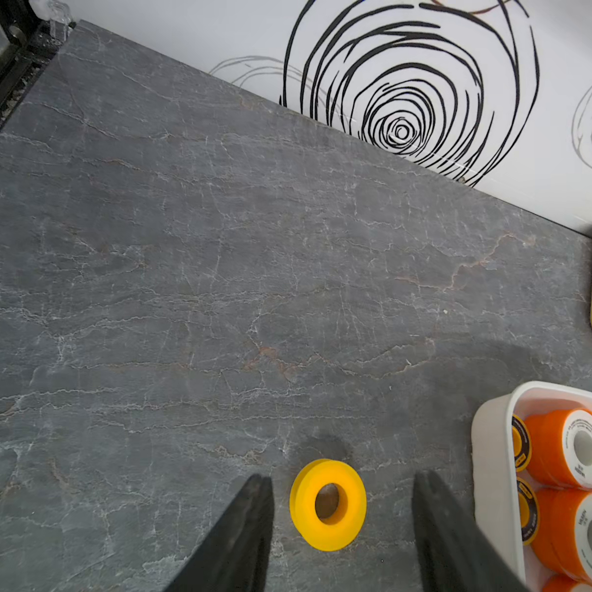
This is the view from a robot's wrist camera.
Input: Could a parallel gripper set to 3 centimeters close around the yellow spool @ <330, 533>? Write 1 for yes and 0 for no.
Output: 0
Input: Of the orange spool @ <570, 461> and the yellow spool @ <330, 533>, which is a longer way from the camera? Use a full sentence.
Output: As for the orange spool @ <570, 461> and the yellow spool @ <330, 533>, the farther away is the orange spool.
